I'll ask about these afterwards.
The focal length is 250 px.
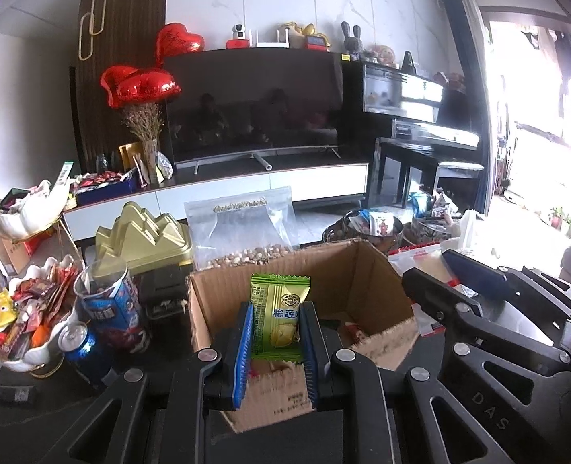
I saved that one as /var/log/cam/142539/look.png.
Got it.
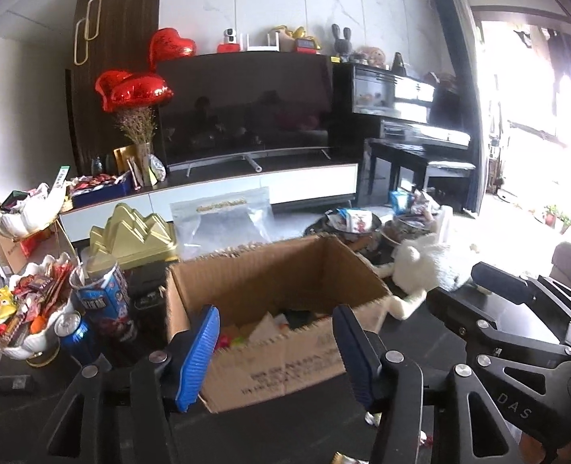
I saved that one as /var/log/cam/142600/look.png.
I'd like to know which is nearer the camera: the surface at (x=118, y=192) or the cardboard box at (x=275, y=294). The cardboard box at (x=275, y=294).
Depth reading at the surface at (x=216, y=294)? About 13.3 in.
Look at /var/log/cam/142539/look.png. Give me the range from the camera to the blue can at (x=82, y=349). About 7.9 in.
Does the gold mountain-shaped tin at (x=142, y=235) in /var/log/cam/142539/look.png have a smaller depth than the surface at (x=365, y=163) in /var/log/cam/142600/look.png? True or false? True.
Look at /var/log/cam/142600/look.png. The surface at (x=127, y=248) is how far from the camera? About 15.8 in.
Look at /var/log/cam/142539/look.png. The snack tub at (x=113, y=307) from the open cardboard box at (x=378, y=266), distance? About 14.3 in.
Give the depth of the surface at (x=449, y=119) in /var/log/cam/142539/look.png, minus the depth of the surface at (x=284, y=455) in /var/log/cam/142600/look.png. 60.1 in.
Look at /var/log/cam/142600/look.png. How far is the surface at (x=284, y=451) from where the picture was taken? About 8.2 in.
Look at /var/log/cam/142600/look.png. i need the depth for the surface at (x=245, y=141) About 61.1 in.
